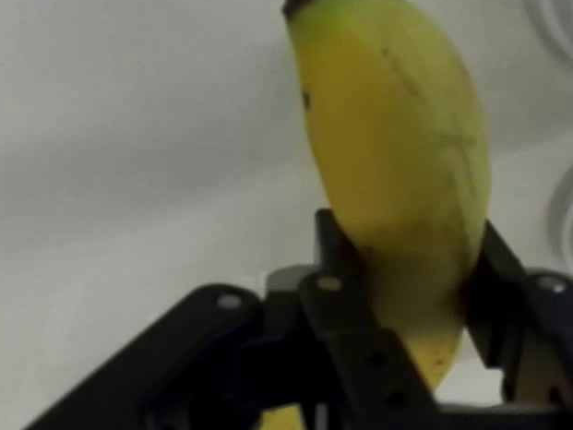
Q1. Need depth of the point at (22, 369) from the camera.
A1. It's 11.3 in away.

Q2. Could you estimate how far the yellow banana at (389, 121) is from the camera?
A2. Around 5.0 in.

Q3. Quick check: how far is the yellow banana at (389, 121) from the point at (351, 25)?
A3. Close to 0.8 in.

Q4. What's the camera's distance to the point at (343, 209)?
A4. The camera is 5.6 in from the point at (343, 209).

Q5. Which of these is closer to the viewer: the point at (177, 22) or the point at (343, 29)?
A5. It's the point at (343, 29).

